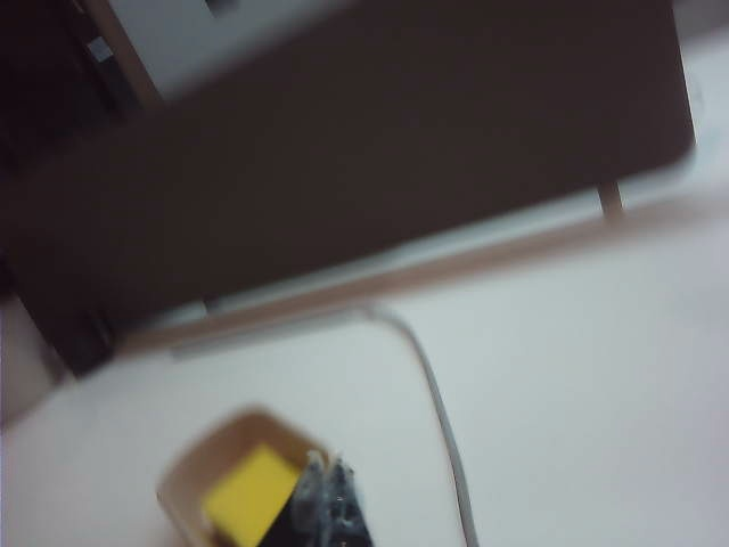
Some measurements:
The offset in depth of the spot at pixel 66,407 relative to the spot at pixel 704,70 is -16.1 cm.
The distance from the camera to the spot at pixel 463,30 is 56.8 cm.
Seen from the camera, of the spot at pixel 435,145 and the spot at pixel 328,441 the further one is the spot at pixel 435,145.
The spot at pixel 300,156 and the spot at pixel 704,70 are 85.1 cm apart.
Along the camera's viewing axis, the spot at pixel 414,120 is 63.9 cm out.
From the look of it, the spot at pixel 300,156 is 70.7 cm from the camera.
